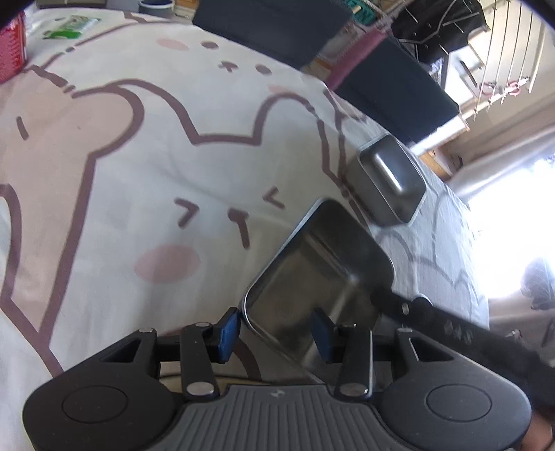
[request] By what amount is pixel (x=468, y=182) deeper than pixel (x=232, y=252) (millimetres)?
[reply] 1899 mm
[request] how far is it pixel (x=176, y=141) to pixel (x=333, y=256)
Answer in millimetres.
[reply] 180 mm
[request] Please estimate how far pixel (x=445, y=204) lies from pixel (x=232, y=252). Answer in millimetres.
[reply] 493 mm
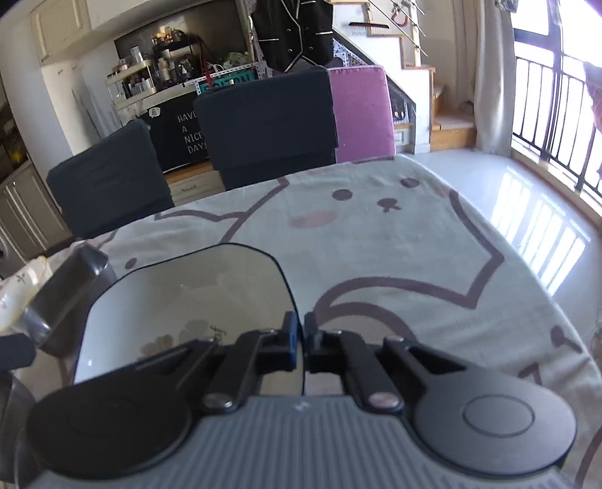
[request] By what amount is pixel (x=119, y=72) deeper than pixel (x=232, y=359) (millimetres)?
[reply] 1210 mm
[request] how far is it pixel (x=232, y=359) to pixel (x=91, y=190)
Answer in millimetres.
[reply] 880 mm
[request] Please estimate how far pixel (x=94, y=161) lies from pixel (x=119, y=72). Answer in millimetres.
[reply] 1326 mm
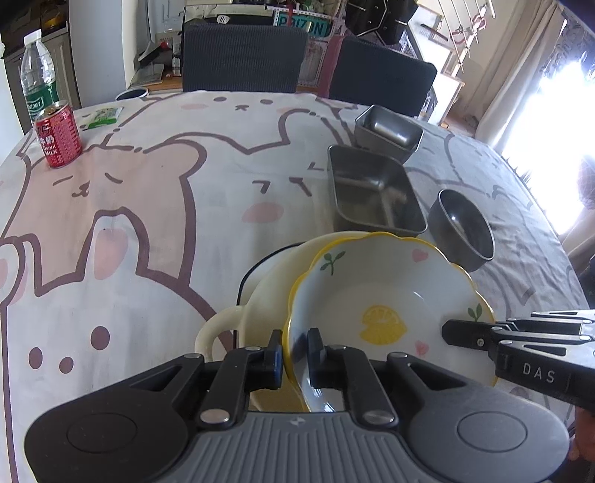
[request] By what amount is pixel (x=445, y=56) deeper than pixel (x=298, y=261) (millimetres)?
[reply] 1301 mm
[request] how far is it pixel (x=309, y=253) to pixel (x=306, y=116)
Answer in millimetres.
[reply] 375 mm
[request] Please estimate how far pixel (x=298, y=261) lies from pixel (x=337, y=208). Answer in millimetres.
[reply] 106 mm
